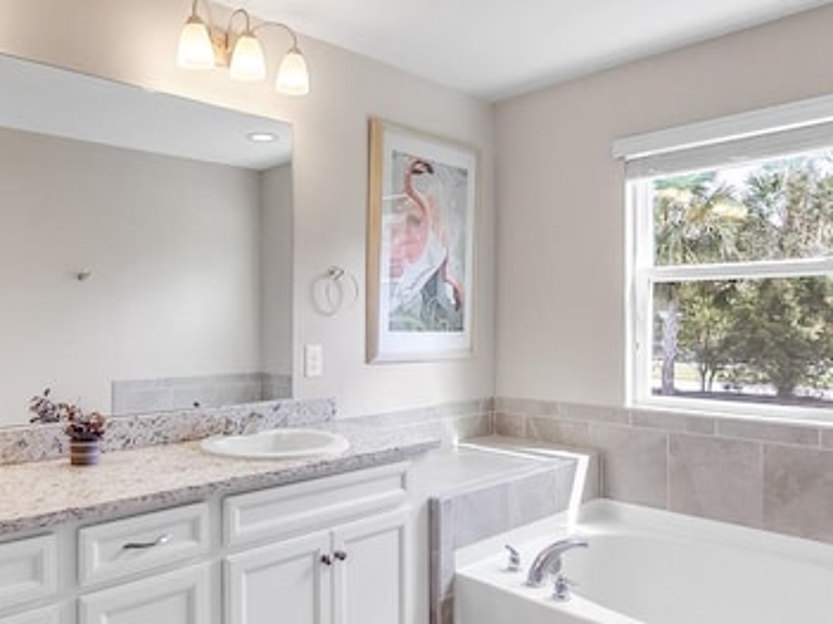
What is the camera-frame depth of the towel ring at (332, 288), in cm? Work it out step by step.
Edges: (312, 306), (354, 276)
Real size parallel to the image plane ≈ 20.4 cm
Size in pixels = sqrt((354 - 312)^2 + (306 - 276)^2) = 52 px
Focal length ≈ 680 px
Distance = focal length * real size / size in pixels = 680 * 20.4 / 52 = 266.8 cm
